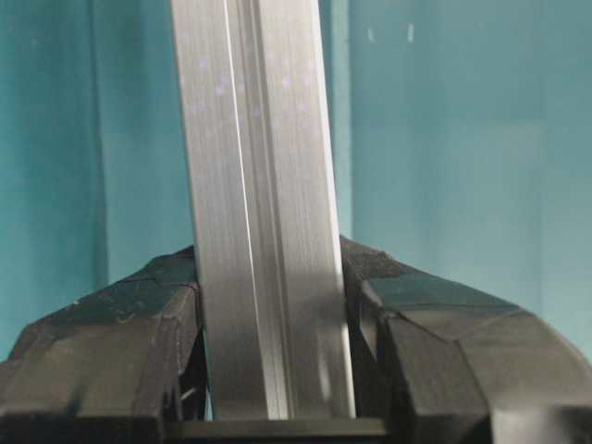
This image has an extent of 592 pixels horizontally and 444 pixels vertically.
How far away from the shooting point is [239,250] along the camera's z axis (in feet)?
0.39

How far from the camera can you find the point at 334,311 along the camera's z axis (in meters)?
0.12

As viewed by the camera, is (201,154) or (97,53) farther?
(97,53)

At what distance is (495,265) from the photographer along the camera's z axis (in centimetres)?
45.3

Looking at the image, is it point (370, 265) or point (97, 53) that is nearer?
point (370, 265)

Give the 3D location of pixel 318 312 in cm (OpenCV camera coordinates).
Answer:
(0.7, 1.9, 12.0)

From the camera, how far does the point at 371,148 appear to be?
0.45 meters

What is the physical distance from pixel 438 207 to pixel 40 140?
0.31 meters

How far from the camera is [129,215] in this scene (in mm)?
461

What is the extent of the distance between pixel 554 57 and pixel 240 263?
40.5cm

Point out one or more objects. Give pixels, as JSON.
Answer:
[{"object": "metal rail", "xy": [264, 231]}]

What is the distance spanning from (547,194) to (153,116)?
1.009 ft

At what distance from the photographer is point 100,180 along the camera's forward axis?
45.9 cm

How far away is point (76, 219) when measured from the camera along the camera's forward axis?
18.13 inches

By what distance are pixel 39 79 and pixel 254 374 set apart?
0.40m

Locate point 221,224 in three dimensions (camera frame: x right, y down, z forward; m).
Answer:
(-0.013, 0.001, 0.117)

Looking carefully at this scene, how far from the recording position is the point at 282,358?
12.3 cm
